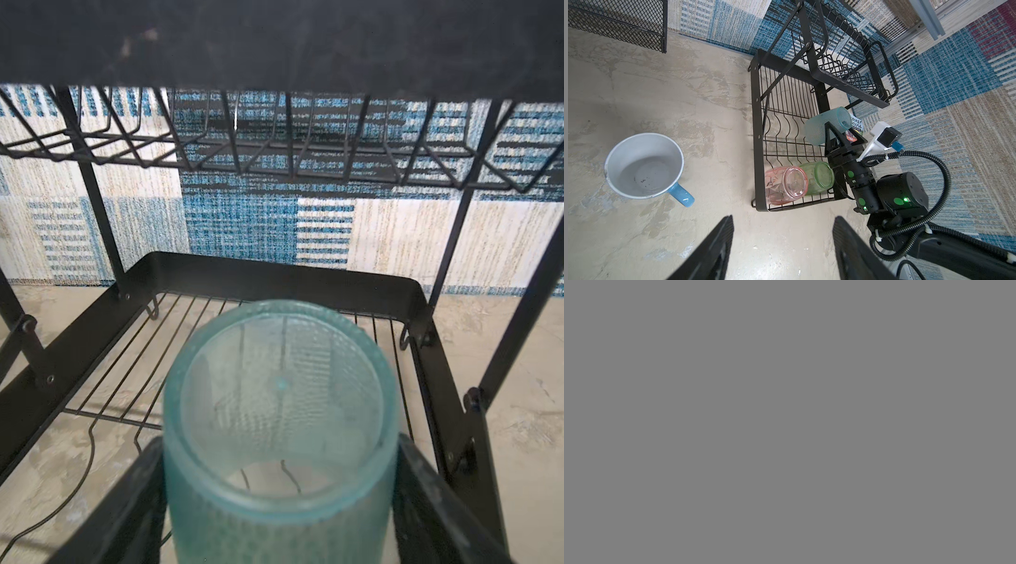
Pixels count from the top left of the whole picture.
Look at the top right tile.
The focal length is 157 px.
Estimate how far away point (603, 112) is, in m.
0.278
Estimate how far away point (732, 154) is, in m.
0.383
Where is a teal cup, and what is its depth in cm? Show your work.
Location: (820, 125)
Edge pixels: (805, 136), (850, 114)
Size in the image = sqrt((850 - 805)^2 + (136 - 114)^2) = 50 px
Physical size: about 13.6 cm
Depth = focal length * physical size / size in the image = 157 * 13.6 / 50 = 42.7 cm
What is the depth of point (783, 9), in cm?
44.0
